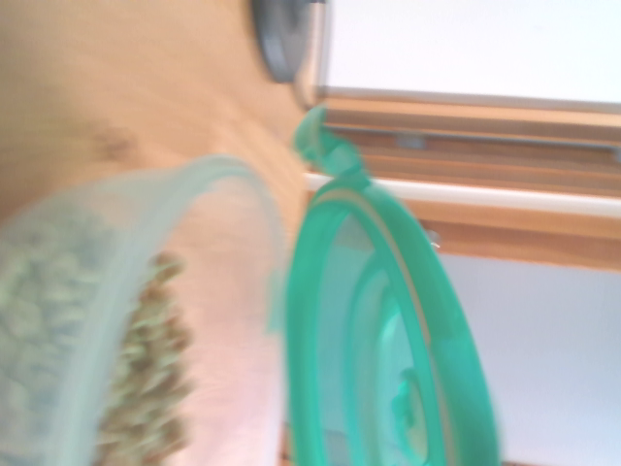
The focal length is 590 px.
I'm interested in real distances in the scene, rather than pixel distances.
Prompt: How far is point <518, 293> located from point <411, 175>?
Response: 1.7 feet

Prompt: If you stretched a string from point <520, 154> straight to point <286, 117>, how long would it be?
Response: 4.5 feet

Prompt: How do point <286, 117> and point <520, 154> compare, which is closer to the camera?
Response: Point <286, 117>

Prompt: camera to point <411, 175> distance pls
Response: 5.8 feet

Prompt: Estimate the camera's range to point <515, 372>.
Response: 6.1 feet

Prompt: How far would I have to move to get from point <515, 372> to point <522, 231> in a straight line?
Response: 1.5 feet

Prompt: Estimate depth: point <522, 231>.
Response: 6.1 feet

Prompt: Give the depth of point <518, 293> relative to the camera.
Response: 6.1 feet

